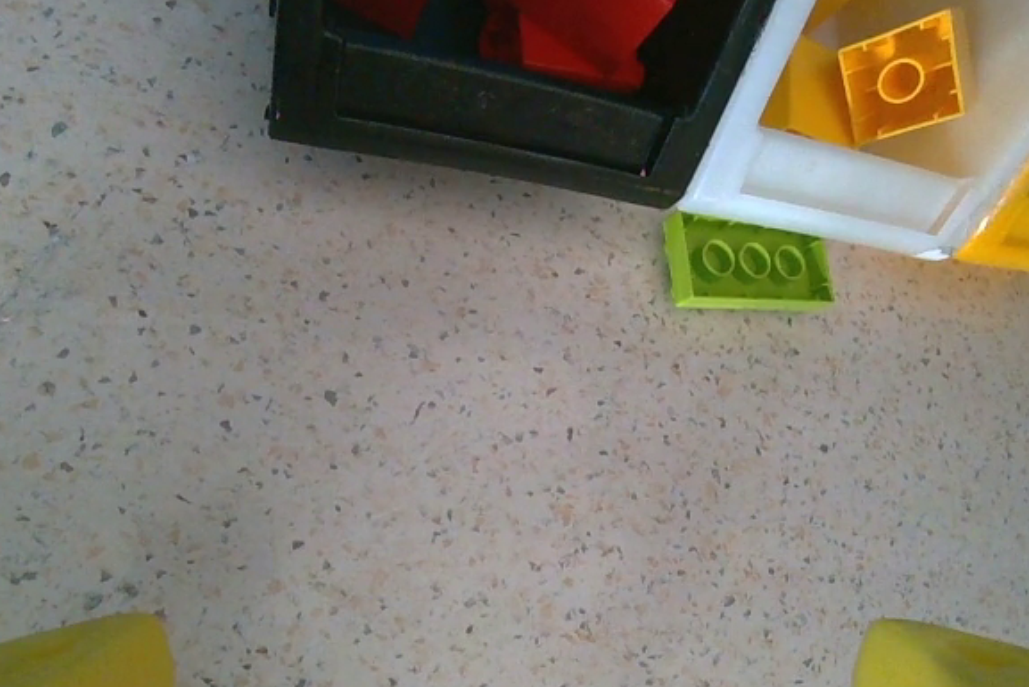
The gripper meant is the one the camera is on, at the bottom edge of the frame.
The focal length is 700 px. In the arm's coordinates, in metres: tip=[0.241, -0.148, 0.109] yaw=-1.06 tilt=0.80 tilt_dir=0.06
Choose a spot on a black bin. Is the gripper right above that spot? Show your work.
Black bin: at (355, 88)
Spot straight below the gripper: (358, 606)
Offset right in the picture: about -0.016 m
Offset up in the picture: about 0.123 m
Picture right, in the arm's axes = (cos(yaw), sin(yaw)) = (cos(-1.06), sin(-1.06)) = (0.489, -0.872)
Picture up, in the arm's axes = (-sin(yaw), cos(yaw)) = (0.872, 0.489)
Move = offset right * picture right + offset up * picture up = -0.016 * (0.489, -0.872) + 0.123 * (0.872, 0.489) = (0.099, 0.074) m
Goal = tip + move = (0.241, -0.148) + (0.099, 0.074) = (0.340, -0.074) m
Length of the move = sqrt(0.099^2 + 0.074^2) = 0.124 m
Lined up (within 0.02 m)? 0.124 >= 0.02, so no
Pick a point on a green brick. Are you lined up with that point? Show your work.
Green brick: at (728, 264)
Spot straight below the gripper: (358, 606)
Offset right in the picture: about 0.117 m
Offset up in the picture: about 0.111 m
Picture right, in the arm's axes = (cos(yaw), sin(yaw)) = (cos(-1.06), sin(-1.06)) = (0.489, -0.872)
Picture up, in the arm's axes = (-sin(yaw), cos(yaw)) = (0.872, 0.489)
Move = offset right * picture right + offset up * picture up = 0.117 * (0.489, -0.872) + 0.111 * (0.872, 0.489) = (0.154, -0.048) m
Goal = tip + move = (0.241, -0.148) + (0.154, -0.048) = (0.395, -0.196) m
Length of the move = sqrt(0.154^2 + (-0.048)^2) = 0.161 m
Lined up (within 0.02 m)? 0.161 >= 0.02, so no
